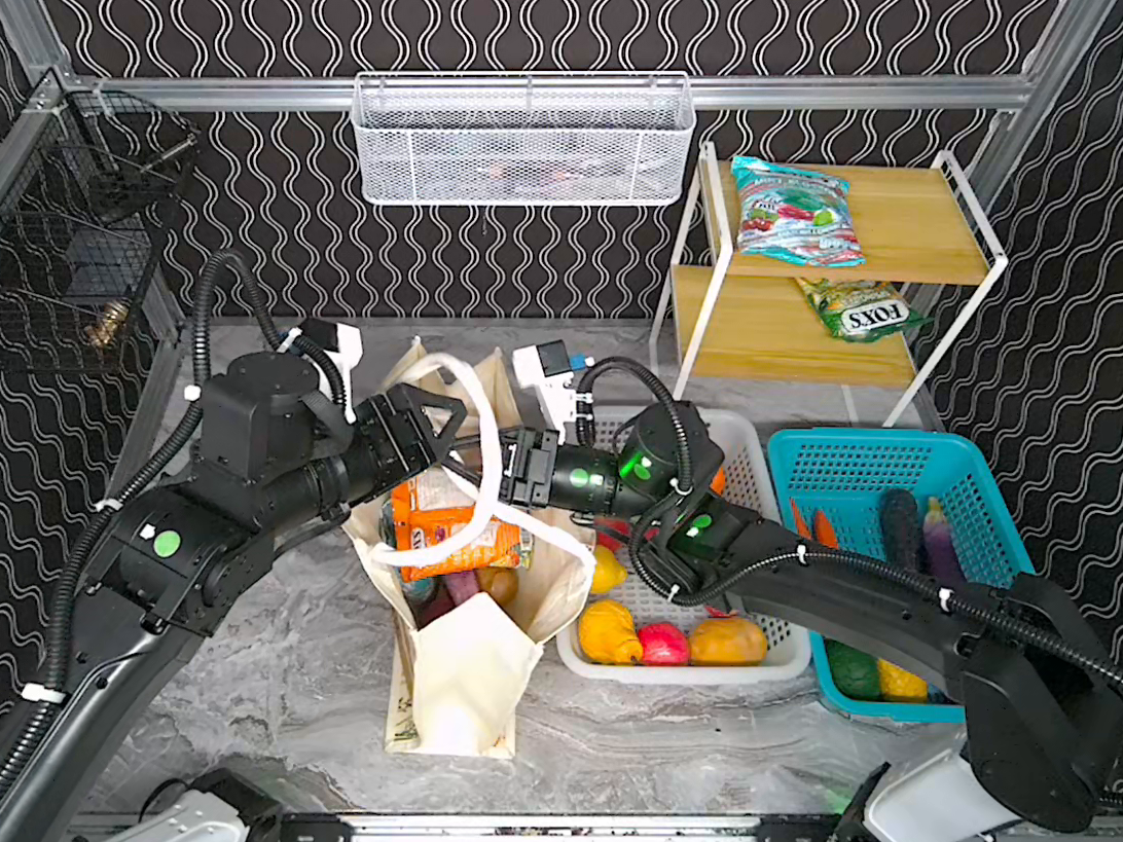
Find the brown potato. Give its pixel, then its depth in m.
(502, 582), 0.856 m
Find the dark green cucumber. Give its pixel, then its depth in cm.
(900, 506), 97.6 cm
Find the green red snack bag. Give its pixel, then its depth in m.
(799, 217), 0.819 m
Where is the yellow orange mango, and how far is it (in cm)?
(714, 641), 84.3 cm
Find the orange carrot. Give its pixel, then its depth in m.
(823, 531), 0.980 m
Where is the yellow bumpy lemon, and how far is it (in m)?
(608, 634), 0.845 m
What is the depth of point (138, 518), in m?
0.451
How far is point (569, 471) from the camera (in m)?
0.637
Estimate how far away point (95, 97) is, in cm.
92.6
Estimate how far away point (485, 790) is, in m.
0.808
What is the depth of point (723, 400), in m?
1.134
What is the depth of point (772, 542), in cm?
58.6
